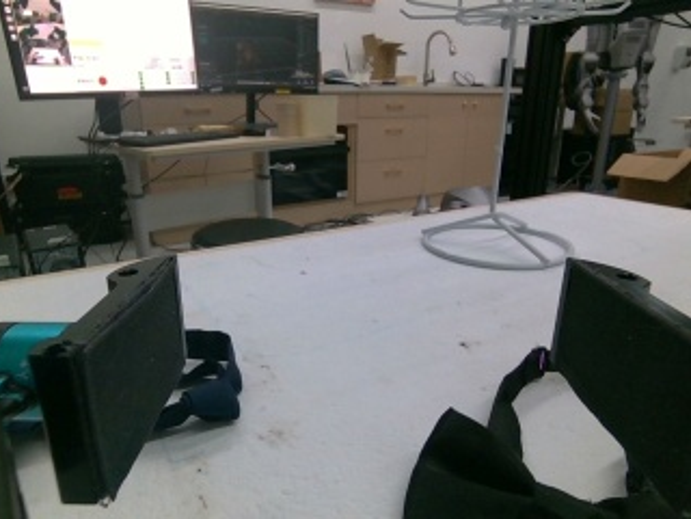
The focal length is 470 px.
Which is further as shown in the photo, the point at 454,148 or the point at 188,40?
the point at 454,148

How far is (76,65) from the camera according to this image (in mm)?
1418

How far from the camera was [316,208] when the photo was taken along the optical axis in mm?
3036

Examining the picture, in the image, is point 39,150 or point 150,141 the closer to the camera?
point 150,141

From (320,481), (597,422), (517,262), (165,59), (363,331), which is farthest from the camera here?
(165,59)

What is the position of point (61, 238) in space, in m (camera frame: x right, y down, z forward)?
(-0.957, -0.069, 1.525)

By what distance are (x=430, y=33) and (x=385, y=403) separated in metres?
3.574

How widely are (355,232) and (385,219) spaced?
2.633 meters

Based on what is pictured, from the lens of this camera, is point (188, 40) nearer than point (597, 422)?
No

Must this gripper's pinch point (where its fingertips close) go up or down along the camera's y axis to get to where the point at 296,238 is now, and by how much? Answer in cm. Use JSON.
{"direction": "up", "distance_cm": 2.8}

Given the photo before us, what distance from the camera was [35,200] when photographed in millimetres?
2378

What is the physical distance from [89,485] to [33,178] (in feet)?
9.236

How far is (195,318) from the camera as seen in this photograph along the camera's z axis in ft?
0.999

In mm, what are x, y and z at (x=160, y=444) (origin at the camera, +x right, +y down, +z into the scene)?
(-78, 78, 193)

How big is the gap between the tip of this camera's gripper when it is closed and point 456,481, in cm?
8.8

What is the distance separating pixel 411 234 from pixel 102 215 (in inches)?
96.94

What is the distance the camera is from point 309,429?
0.205m

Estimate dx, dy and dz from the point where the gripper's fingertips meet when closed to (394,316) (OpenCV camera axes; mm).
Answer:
(28, 30, 199)

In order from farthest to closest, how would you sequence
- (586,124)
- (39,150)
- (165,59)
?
(586,124), (39,150), (165,59)

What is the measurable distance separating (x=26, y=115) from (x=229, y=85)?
145.7cm

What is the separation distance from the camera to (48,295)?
1.108 feet

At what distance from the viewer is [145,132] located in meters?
1.583

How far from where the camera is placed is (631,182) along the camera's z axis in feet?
6.828

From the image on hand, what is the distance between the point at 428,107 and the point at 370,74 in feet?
1.485

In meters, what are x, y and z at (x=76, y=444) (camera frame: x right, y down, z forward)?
(-0.036, 0.025, 0.061)

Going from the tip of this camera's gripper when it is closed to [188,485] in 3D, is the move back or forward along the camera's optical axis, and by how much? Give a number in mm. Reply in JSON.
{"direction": "forward", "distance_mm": 59}

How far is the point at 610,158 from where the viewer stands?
3.440m
